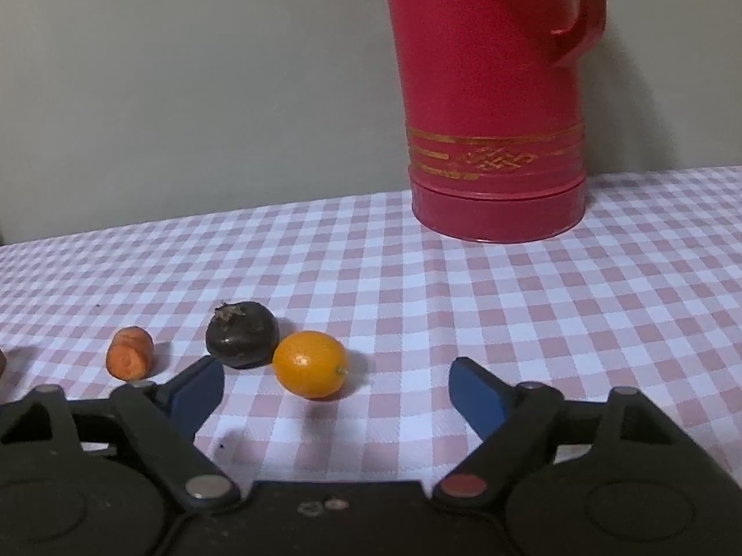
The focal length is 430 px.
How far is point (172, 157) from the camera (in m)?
0.470
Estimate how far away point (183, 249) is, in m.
0.385
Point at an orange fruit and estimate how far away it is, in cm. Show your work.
Position in the image: (311, 362)
Edges: (275, 350), (345, 378)
Size in pixels = sqrt((345 - 275)**2 + (378 - 350)**2) = 75 px
Real size ~ 3.6 cm
Distance from the camera = focal length * real size / size in pixels = 430 * 3.6 / 75 = 20.6 cm
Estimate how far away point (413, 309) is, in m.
0.252
